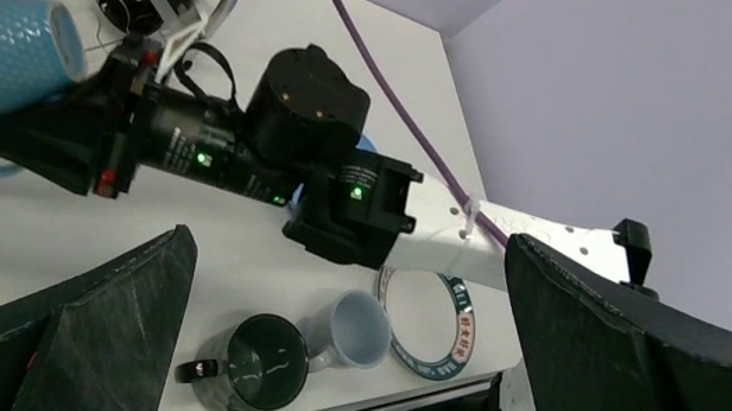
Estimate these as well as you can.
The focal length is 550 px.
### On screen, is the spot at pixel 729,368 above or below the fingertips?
below

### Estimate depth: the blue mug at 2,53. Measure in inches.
12.2

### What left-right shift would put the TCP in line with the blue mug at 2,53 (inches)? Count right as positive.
-8.2

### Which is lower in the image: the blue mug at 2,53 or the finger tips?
the finger tips

